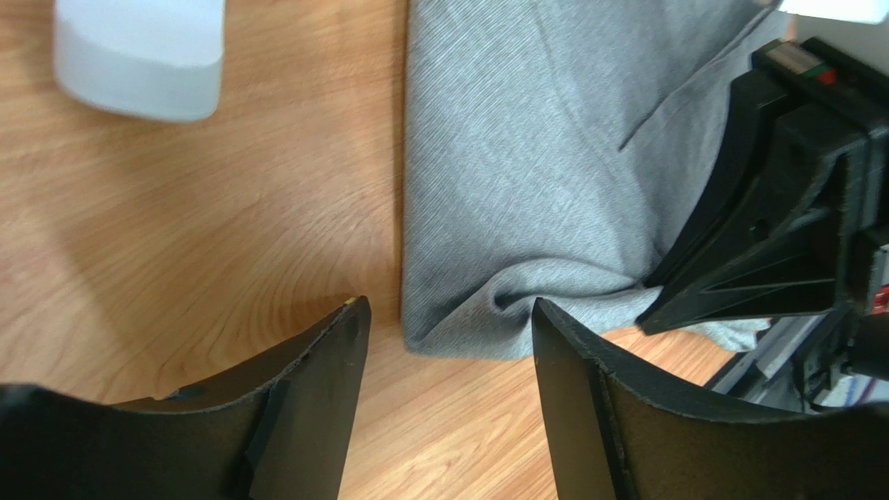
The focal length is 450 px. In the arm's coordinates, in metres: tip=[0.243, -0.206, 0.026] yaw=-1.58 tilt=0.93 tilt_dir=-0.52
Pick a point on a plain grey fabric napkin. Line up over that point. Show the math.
Plain grey fabric napkin: at (569, 89)
Where the gripper would land: (423, 302)
Error right in the image ≈ 0.070 m
Error up in the image ≈ 0.085 m
Image right, in the arm's axes = (cos(yaw), sin(yaw)) = (cos(-1.58), sin(-1.58)) = (-0.009, -1.000)
Image up, in the arm's axes = (-sin(yaw), cos(yaw)) = (1.000, -0.009)
Move = error right × image right + error up × image up = 0.070 × (-0.009, -1.000) + 0.085 × (1.000, -0.009) = (0.084, -0.071) m
Goal = tip + move = (0.243, -0.206) + (0.084, -0.071) = (0.327, -0.277) m
Length of the move = √(0.084² + (-0.071)²) = 0.110 m
Lined up already (within 0.02 m)? 0.110 ≥ 0.02, so no
